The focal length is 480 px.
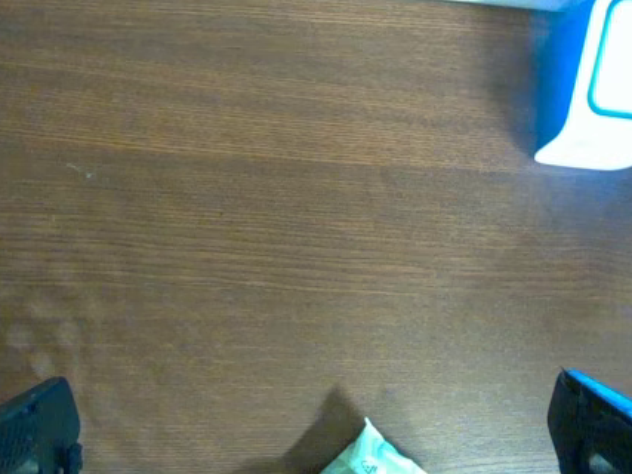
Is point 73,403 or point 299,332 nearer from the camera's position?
point 73,403

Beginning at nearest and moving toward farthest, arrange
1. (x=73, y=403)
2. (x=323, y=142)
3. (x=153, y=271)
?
(x=73, y=403) < (x=153, y=271) < (x=323, y=142)

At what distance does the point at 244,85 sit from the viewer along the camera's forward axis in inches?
15.51

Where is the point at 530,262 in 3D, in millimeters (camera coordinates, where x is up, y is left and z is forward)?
(-22, -183, 410)

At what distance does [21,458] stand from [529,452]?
41.4 centimetres

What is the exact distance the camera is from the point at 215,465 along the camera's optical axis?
365 mm

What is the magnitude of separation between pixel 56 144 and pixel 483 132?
0.351 m

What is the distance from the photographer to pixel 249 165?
389 mm

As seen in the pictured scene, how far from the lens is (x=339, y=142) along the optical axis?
0.399 meters

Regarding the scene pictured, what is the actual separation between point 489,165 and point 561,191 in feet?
0.231

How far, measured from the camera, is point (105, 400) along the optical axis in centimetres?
36.0

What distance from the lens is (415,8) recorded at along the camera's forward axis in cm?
41.8

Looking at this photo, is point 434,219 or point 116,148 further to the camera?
point 434,219

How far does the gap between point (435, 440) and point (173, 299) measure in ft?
0.778

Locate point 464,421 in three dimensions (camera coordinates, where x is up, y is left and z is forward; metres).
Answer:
(-0.150, -0.121, 0.391)

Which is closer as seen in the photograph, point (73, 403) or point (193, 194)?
point (73, 403)

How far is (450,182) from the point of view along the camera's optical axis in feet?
1.338

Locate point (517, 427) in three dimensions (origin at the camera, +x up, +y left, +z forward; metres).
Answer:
(-0.157, -0.166, 0.396)

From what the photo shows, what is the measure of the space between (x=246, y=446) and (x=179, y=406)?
0.060 meters

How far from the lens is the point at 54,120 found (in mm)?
374

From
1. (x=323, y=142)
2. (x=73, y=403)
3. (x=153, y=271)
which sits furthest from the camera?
(x=323, y=142)

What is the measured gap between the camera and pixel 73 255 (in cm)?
36.7

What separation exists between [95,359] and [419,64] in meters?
0.356
